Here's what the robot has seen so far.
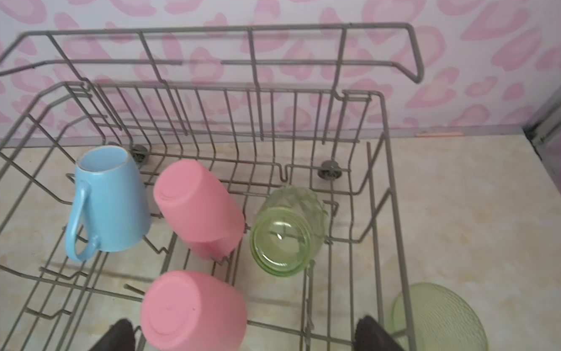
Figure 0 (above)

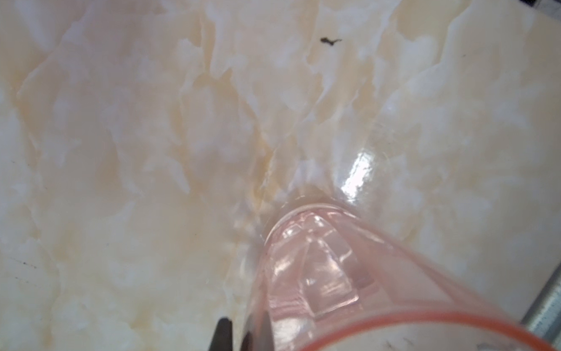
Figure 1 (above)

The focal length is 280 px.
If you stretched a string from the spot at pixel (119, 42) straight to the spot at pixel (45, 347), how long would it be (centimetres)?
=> 16.9
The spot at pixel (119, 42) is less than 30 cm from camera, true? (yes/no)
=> Yes
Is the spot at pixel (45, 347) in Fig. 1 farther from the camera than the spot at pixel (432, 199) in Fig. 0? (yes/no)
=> No
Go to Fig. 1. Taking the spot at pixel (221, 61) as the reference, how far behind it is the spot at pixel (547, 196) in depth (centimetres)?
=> 3.1
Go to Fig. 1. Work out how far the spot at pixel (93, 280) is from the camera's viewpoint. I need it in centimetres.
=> 14.5
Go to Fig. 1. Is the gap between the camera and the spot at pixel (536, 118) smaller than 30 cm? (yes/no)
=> Yes
